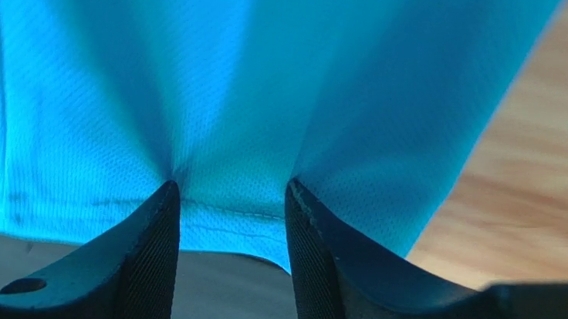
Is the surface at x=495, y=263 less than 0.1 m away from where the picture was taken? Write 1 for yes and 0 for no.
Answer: 0
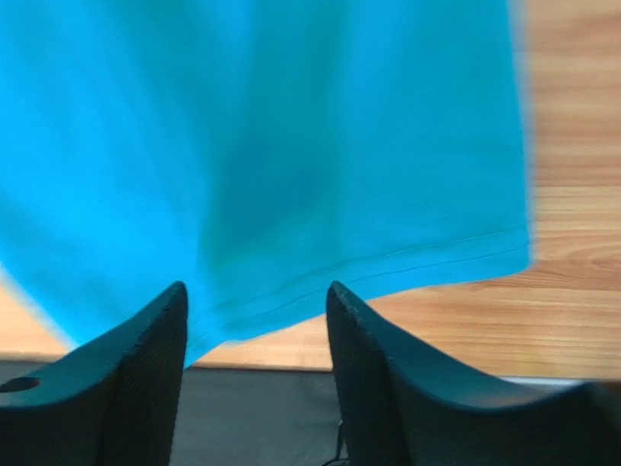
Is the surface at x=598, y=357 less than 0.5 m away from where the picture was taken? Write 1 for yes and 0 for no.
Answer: 1
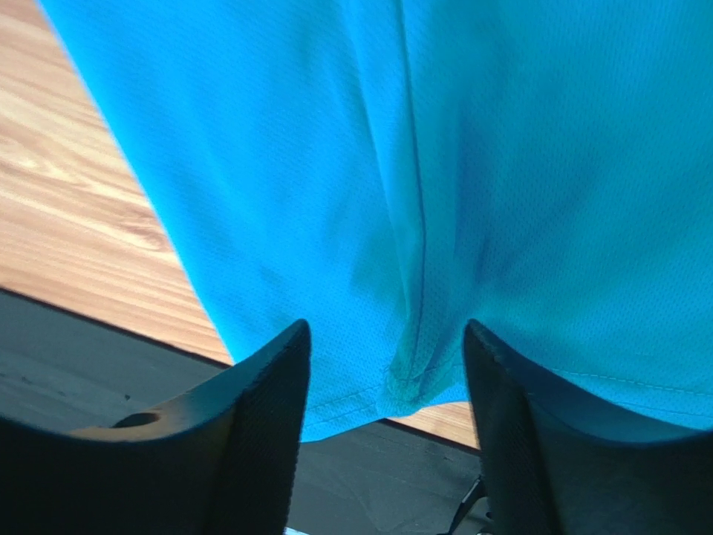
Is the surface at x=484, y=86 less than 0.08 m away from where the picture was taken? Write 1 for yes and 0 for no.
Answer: 0
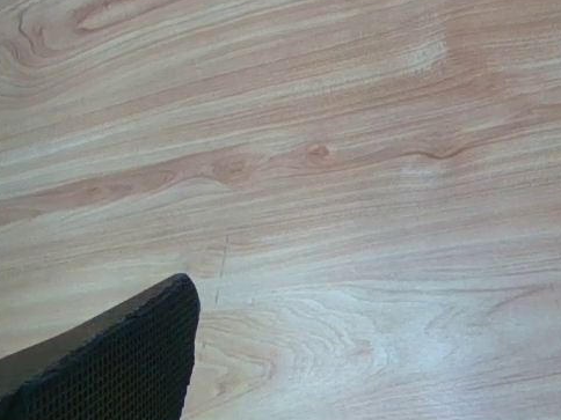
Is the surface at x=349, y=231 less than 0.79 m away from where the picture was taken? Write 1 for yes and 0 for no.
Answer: 1
